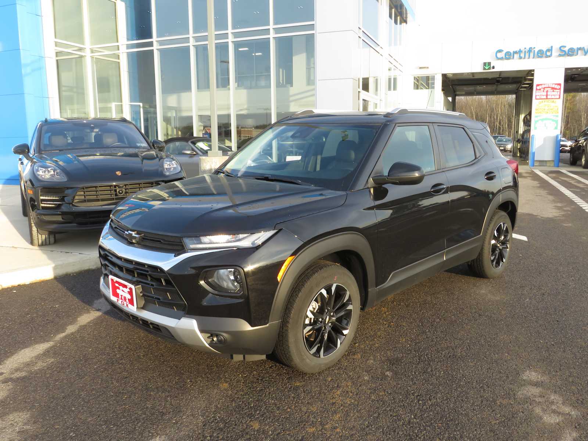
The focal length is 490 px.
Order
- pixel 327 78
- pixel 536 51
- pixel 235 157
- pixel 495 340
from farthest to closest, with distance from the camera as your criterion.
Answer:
pixel 536 51
pixel 327 78
pixel 235 157
pixel 495 340

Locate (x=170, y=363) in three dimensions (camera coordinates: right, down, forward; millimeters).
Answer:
(-822, 949, 3283)

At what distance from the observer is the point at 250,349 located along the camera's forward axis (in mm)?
2736

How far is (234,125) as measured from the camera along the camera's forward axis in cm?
1534

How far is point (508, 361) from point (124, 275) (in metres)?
2.57

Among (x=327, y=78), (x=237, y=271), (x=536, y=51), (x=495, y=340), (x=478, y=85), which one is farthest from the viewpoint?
(x=478, y=85)

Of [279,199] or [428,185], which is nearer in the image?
[279,199]

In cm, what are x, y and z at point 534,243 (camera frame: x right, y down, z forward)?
(332, 32, 682)

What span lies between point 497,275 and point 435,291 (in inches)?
32.2

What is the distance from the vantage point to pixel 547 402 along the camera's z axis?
2.83 m

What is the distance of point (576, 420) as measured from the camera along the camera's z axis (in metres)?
2.64

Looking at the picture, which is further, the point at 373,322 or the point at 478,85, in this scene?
the point at 478,85

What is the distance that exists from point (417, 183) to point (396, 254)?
0.58 meters

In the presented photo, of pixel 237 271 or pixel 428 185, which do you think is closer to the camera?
pixel 237 271

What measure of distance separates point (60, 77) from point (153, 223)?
15.5 m

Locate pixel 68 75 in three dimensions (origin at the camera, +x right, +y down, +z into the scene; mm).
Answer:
(-7448, -4777, 16312)

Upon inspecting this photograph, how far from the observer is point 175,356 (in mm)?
3379

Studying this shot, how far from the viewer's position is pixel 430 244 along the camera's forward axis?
3.92 metres

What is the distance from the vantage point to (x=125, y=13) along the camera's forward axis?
1697 centimetres

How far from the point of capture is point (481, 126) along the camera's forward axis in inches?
203

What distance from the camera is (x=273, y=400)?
286 centimetres

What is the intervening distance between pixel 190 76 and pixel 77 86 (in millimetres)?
4036

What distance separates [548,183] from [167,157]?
12777 millimetres
